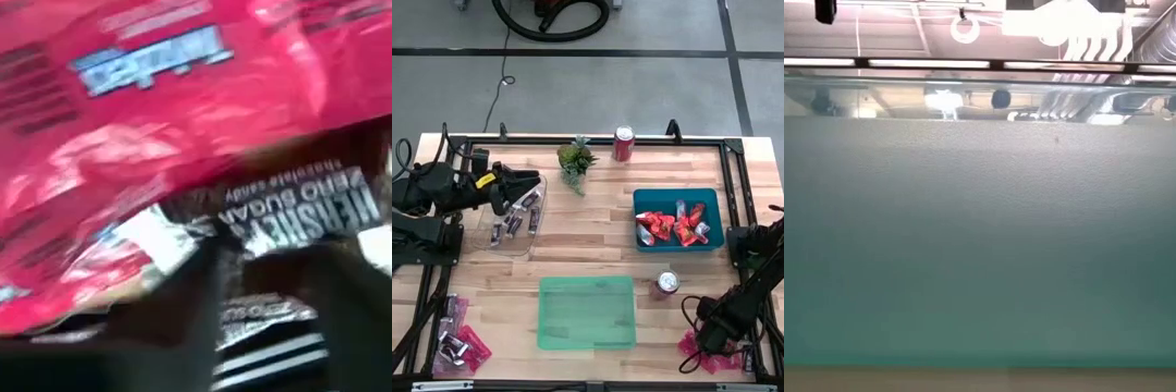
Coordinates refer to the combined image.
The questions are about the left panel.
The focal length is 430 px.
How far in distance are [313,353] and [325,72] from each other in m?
0.109

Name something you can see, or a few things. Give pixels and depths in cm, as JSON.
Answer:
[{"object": "dark brown-and-silver bar", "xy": [292, 212], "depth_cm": 9.5}]

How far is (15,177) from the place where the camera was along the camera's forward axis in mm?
91

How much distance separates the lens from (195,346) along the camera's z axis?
0.067m

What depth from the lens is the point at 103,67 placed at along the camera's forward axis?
0.252 feet

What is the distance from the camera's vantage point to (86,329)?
14.8 centimetres

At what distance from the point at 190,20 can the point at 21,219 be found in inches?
2.30

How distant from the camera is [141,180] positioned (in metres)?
0.092

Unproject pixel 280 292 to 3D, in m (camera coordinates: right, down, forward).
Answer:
(0.022, 0.025, 0.108)

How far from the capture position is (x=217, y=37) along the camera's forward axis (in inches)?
2.89

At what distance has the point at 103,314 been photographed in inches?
5.65

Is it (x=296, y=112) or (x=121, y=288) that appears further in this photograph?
(x=121, y=288)

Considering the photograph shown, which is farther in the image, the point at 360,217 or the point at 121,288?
the point at 121,288

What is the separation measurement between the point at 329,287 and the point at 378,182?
0.083 feet

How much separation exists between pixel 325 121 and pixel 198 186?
0.102 feet

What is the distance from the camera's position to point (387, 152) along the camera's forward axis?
8.7cm

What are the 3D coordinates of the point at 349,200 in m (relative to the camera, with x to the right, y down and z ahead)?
(0.034, 0.001, 0.093)

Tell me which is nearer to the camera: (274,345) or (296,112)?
(296,112)
